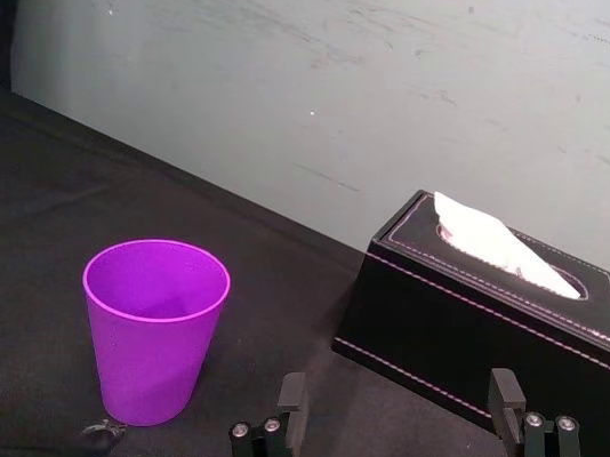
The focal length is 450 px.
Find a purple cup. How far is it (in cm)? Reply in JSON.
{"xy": [155, 291], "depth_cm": 24.5}
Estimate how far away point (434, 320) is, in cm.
28.6
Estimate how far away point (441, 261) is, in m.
0.285
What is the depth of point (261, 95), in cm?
71.5
